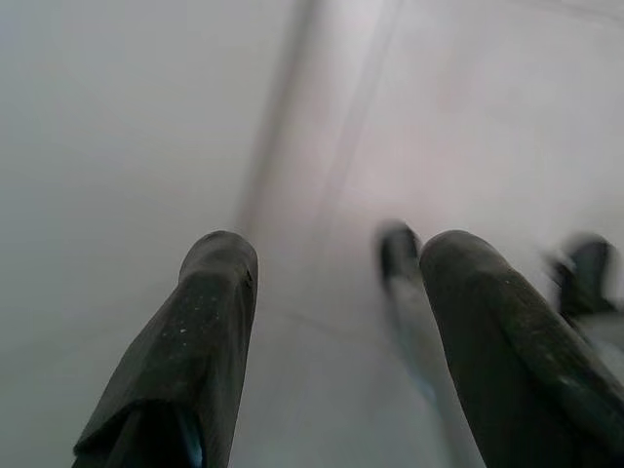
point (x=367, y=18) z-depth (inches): 23.6
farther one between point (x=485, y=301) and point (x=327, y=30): point (x=327, y=30)
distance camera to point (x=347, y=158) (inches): 24.7
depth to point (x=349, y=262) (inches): 25.4
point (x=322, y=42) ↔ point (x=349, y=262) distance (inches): 13.6
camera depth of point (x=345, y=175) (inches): 24.8
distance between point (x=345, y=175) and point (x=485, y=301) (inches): 22.4
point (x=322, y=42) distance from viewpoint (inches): 24.0
